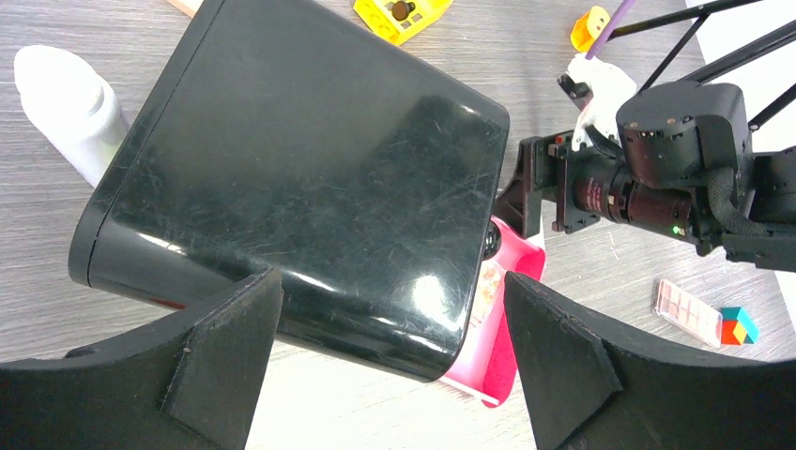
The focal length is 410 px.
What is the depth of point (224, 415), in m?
0.100
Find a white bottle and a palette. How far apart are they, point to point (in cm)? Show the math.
White bottle: at (66, 103), depth: about 21.3 cm
Palette: at (690, 308), depth: about 58.0 cm
Gap across the image: about 62.6 cm
Depth gap = 58.0 - 21.3 = 36.7 cm
Total distance = sqrt(gap across the image^2 + depth gap^2) = sqrt(62.6^2 + 36.7^2) = 72.6 cm
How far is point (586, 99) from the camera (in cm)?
35.5
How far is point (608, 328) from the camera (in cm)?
8.8
